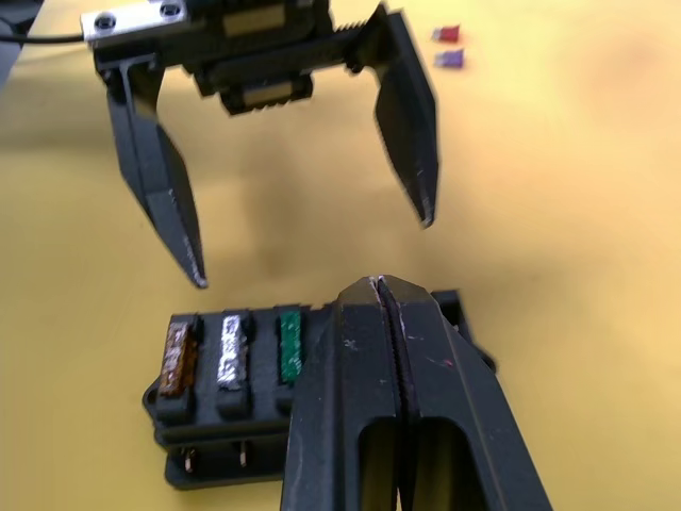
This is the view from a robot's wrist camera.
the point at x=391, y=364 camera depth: 0.06 metres.
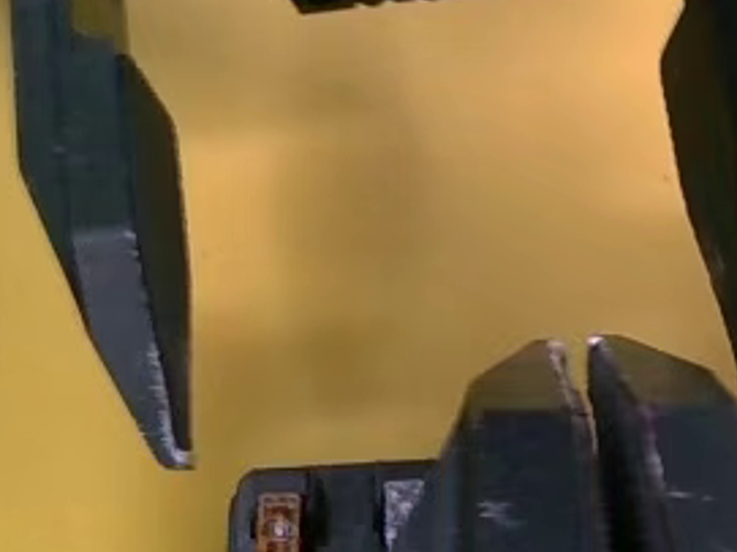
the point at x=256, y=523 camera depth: 0.13 metres.
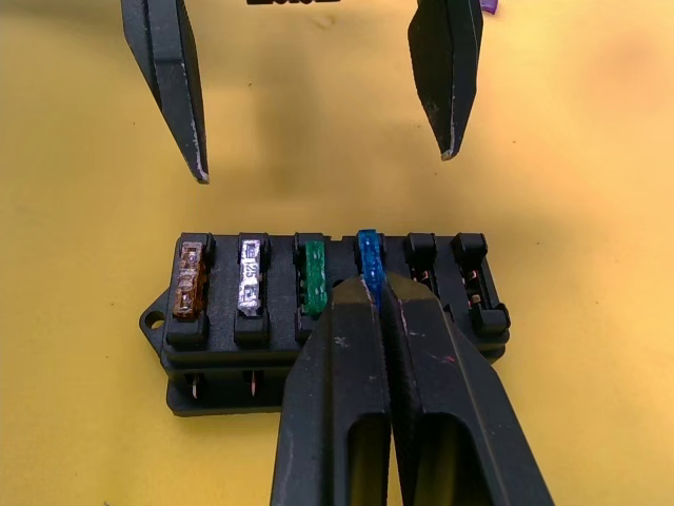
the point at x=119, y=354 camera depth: 0.12 metres.
